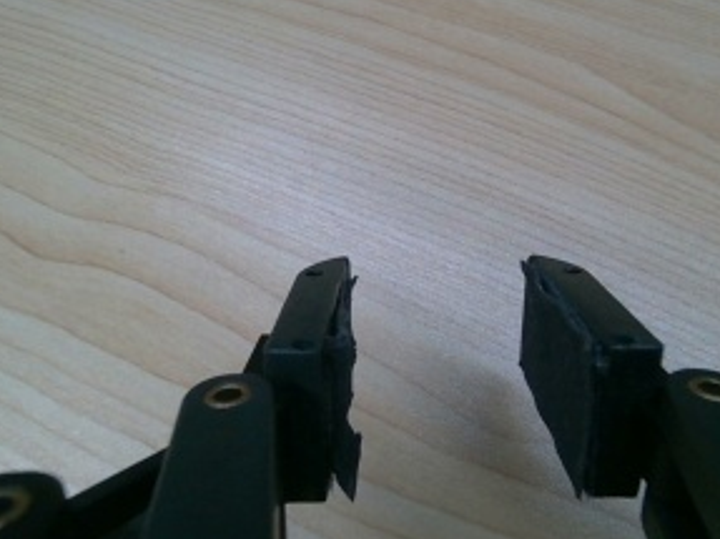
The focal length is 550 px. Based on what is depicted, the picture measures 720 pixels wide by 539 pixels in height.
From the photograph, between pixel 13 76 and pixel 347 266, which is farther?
pixel 13 76

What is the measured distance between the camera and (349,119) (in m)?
0.165

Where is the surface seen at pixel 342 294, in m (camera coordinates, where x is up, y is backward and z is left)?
(-0.004, -0.091, 0.003)

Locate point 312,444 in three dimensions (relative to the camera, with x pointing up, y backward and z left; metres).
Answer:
(-0.023, -0.073, 0.006)

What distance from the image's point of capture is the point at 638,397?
6.8cm

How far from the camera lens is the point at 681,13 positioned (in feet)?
0.552

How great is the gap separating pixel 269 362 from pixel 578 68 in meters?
0.142

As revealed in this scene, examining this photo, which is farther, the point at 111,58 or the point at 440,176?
the point at 111,58

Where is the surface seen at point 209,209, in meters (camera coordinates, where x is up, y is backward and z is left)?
(0.017, -0.157, 0.042)

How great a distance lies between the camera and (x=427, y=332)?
0.134 meters

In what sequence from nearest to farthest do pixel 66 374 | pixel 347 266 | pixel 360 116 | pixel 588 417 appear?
1. pixel 588 417
2. pixel 347 266
3. pixel 66 374
4. pixel 360 116

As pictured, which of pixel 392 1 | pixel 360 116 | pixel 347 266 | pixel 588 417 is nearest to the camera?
pixel 588 417

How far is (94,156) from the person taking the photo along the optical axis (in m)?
0.170

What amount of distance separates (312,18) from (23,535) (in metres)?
0.174

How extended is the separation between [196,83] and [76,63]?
4.6 cm

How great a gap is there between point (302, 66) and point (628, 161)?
0.343 feet

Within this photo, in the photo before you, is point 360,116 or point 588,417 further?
point 360,116

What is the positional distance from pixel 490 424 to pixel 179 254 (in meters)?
0.093

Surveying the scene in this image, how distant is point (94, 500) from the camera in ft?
0.212

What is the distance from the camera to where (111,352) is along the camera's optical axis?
14.1 cm

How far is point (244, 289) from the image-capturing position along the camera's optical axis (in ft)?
0.474

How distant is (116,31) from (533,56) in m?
0.143

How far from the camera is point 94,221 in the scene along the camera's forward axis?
0.159 meters
